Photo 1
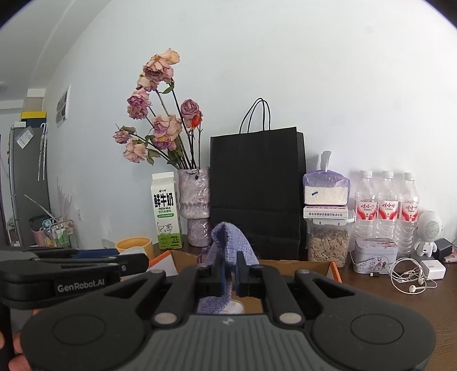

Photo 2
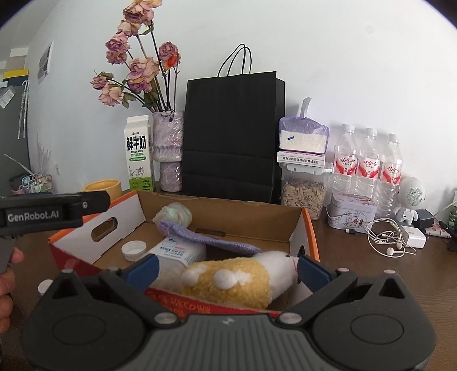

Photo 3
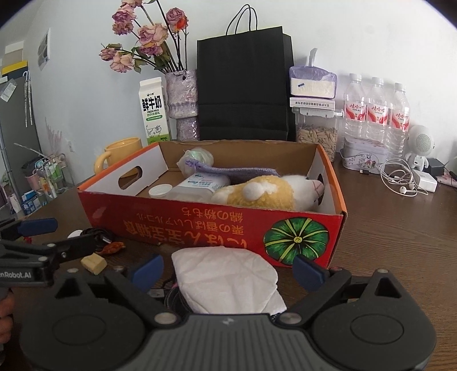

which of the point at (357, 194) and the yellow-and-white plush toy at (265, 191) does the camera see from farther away the point at (357, 194)
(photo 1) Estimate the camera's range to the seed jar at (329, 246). 44 centimeters
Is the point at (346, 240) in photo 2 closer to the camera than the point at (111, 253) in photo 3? no
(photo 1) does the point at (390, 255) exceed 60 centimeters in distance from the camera no
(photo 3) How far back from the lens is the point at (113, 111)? 87 centimeters
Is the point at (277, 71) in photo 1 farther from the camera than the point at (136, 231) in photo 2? yes
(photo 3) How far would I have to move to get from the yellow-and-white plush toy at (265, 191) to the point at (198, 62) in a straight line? 49 centimeters
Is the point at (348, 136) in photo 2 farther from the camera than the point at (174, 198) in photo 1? no
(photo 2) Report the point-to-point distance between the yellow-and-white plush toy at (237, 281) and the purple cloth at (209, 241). 9 centimeters
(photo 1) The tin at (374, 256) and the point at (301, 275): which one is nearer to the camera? the point at (301, 275)
